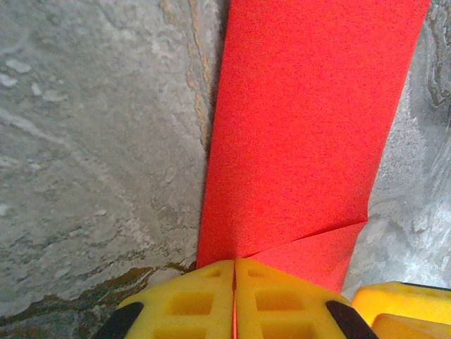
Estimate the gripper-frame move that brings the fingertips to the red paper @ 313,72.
25mm to the right, 62mm up, 22mm forward
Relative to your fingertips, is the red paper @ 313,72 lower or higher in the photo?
higher
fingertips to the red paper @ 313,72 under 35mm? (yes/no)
no
